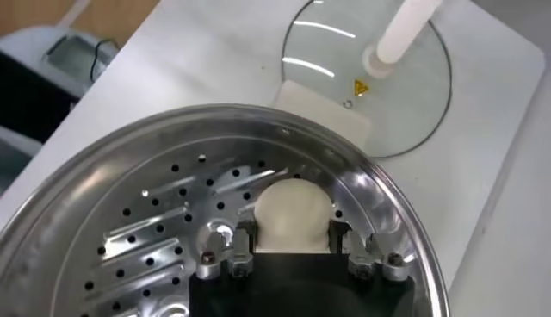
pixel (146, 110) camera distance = 40.3 cm.
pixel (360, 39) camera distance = 46.1 cm.
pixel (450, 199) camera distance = 43.8 cm.
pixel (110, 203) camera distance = 23.9 cm.
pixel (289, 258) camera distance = 15.8 cm.
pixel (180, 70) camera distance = 41.8 cm.
